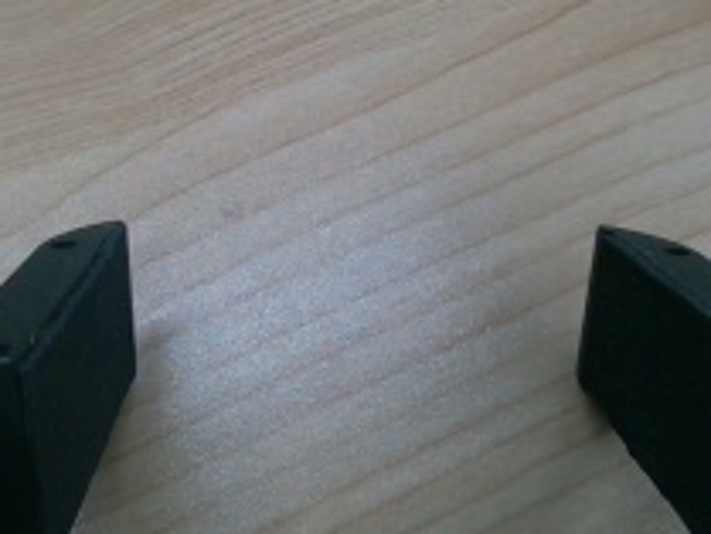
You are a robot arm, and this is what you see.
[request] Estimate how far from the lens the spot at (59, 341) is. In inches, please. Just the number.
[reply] 2.7
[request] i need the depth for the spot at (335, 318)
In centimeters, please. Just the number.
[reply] 11.0
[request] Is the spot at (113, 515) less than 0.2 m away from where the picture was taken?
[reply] yes
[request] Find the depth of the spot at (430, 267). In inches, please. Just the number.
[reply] 4.6
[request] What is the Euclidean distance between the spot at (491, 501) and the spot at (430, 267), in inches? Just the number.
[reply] 1.4
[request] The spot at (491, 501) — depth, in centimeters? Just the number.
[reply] 10.1
